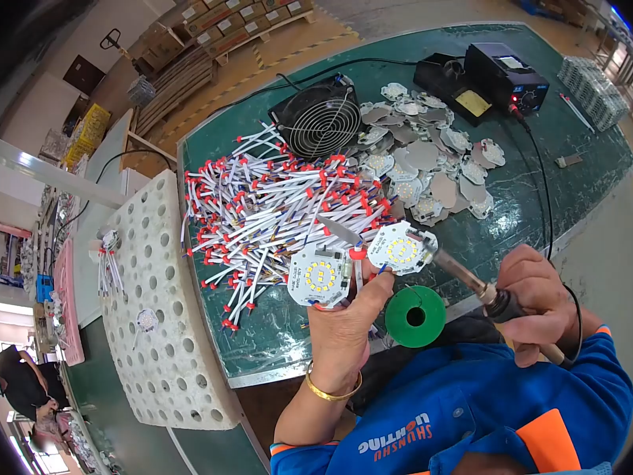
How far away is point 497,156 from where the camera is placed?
0.984 ft

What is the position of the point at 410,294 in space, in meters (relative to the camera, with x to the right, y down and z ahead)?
(0.103, 0.063, 0.249)

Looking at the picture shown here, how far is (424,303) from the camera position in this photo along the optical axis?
0.24 meters

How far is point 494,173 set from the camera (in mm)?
303

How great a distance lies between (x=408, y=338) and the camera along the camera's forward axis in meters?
0.23

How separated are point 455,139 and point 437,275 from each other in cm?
21.6

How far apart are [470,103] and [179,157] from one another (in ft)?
2.13

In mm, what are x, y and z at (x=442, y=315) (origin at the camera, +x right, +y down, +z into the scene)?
(137, 85, 230)

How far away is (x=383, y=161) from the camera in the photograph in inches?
13.18

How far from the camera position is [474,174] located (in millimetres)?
308

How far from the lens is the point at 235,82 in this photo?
65.60 inches

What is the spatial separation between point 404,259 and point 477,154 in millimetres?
274

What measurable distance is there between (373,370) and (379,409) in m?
0.12

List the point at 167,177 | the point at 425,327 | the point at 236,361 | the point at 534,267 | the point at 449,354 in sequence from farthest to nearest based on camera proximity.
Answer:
the point at 167,177 > the point at 236,361 > the point at 449,354 > the point at 425,327 > the point at 534,267

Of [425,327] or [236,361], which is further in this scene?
[236,361]

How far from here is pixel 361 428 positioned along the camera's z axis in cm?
23.5

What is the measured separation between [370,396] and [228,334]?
282 millimetres

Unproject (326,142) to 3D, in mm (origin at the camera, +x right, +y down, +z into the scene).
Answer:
(15, -146, 355)

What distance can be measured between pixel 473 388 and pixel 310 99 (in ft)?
1.34

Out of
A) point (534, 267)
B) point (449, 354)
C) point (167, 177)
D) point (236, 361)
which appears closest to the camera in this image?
point (534, 267)

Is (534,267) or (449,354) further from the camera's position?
(449,354)

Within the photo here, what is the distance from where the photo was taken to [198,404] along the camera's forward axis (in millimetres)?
329
